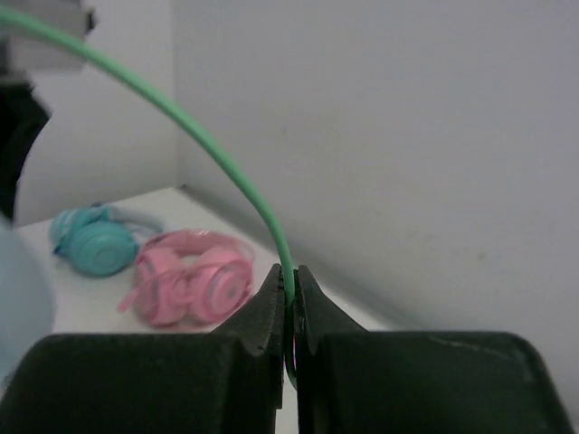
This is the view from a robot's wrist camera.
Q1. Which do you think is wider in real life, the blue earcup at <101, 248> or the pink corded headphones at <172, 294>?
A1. the pink corded headphones

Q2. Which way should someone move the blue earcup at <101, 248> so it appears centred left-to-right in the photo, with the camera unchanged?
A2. right

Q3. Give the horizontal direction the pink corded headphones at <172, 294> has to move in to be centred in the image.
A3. right

